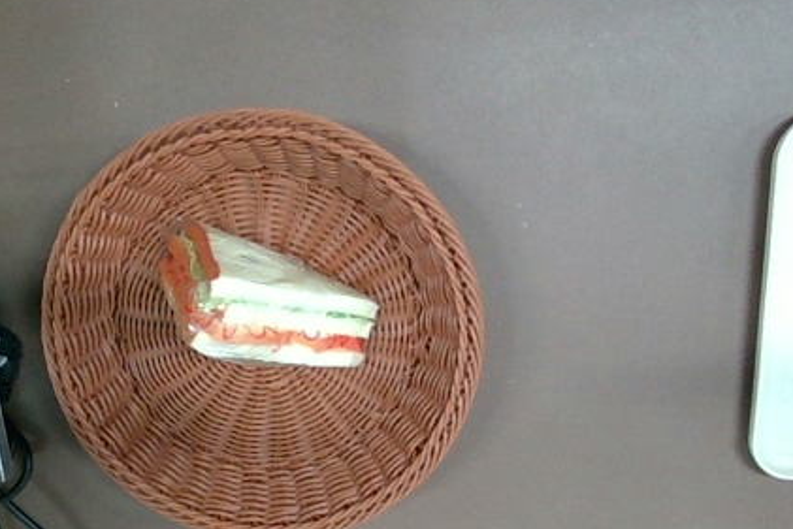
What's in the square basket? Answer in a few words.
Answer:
The basket is round; a sandwich.
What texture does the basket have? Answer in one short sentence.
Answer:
It has a woven wicker texture.
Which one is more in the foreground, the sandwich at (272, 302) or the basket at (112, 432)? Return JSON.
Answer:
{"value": "sandwich"}
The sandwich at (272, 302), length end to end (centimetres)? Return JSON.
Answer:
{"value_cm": 14.5}
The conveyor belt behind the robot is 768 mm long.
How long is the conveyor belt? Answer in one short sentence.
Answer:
The conveyor belt is 768 mm long.
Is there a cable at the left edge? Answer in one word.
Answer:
Yes
